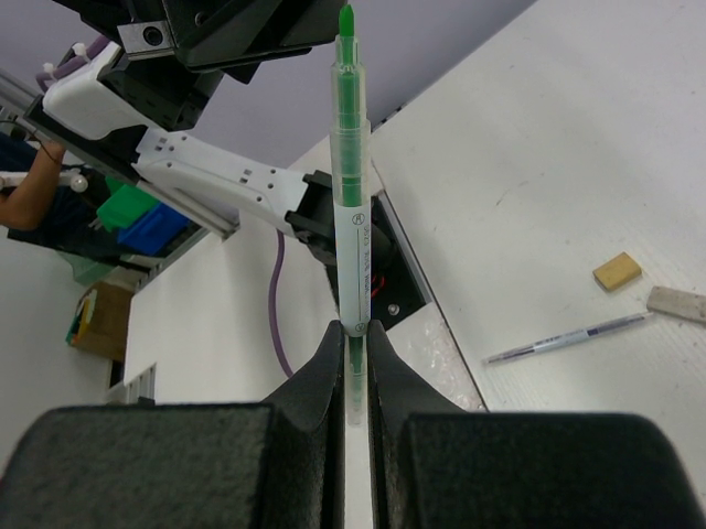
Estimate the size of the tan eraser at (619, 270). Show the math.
Physical span ≈ 3.3 cm
Opposite edges: (601, 282), (634, 262)
Span in pixels = √((634 − 601)² + (282 − 262)²) = 39 px
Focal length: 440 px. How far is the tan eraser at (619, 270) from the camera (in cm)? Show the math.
Depth = focal length × physical span / span in pixels = 440 × 3.3 / 39 = 37.2 cm
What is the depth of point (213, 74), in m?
0.267
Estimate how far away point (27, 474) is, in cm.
3.1
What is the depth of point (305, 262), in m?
0.642
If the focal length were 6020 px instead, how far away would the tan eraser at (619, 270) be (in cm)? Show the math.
Depth = focal length × physical span / span in pixels = 6020 × 3.3 / 39 = 509.4 cm
